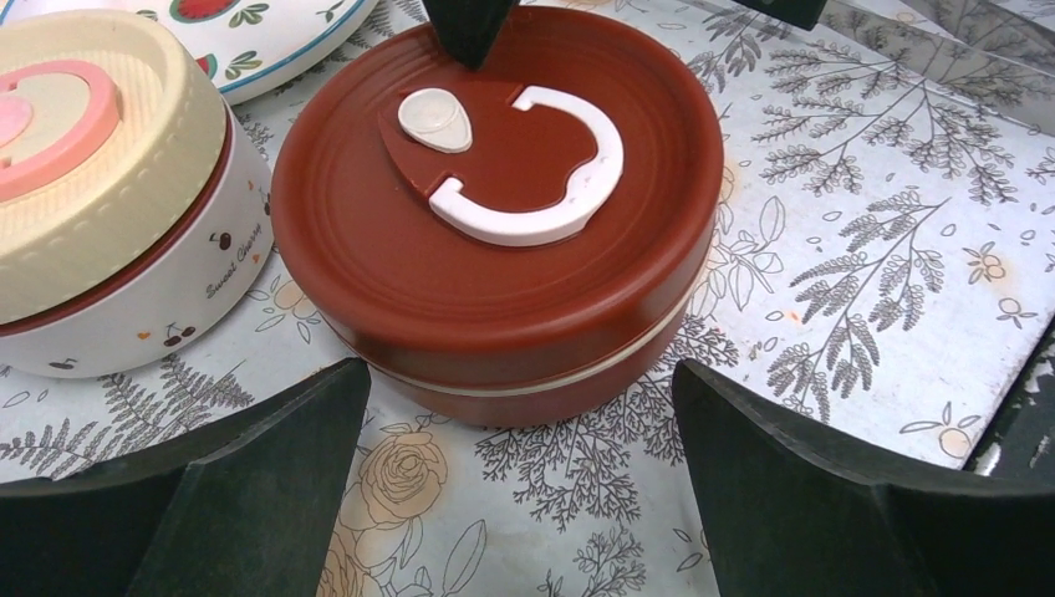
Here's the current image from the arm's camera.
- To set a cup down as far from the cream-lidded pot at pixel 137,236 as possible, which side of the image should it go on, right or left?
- right
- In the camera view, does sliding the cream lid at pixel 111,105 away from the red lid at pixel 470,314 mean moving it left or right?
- left
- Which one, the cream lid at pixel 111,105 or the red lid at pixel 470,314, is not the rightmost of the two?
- the cream lid
